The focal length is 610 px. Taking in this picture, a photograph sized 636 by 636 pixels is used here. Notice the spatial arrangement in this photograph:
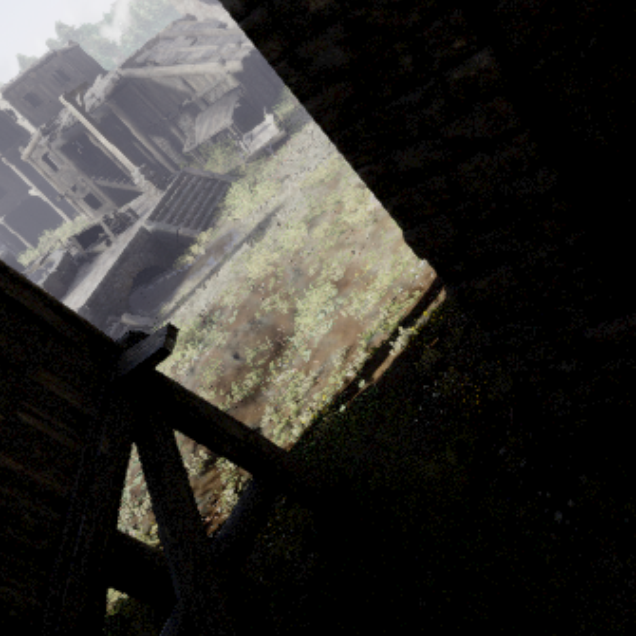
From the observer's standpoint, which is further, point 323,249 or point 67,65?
point 67,65

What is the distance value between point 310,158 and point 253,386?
395 inches

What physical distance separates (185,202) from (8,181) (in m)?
26.4

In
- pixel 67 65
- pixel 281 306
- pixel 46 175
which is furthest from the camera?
pixel 67 65

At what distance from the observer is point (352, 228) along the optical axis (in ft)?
51.1

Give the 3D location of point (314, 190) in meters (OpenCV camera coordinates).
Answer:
(-0.07, -3.98, 18.40)

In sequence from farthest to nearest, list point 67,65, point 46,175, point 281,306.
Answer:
point 67,65 → point 46,175 → point 281,306

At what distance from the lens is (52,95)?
1598 inches

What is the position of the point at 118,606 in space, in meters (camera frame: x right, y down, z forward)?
(-3.06, 4.48, 10.97)

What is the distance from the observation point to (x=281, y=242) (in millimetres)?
17305

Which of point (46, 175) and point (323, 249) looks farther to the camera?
point (46, 175)

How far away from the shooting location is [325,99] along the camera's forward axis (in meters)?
4.17

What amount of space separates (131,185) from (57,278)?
12.2 meters

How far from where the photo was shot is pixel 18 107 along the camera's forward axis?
39.7 metres

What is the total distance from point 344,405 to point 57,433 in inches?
242

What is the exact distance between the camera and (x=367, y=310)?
1253 cm

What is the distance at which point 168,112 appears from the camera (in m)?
32.1

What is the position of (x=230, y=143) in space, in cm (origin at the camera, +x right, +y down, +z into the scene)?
(-411, -857, 2926)

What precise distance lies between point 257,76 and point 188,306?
17.9 metres

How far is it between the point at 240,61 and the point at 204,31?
587 cm

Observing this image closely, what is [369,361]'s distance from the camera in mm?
11274

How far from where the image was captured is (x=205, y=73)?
2985cm
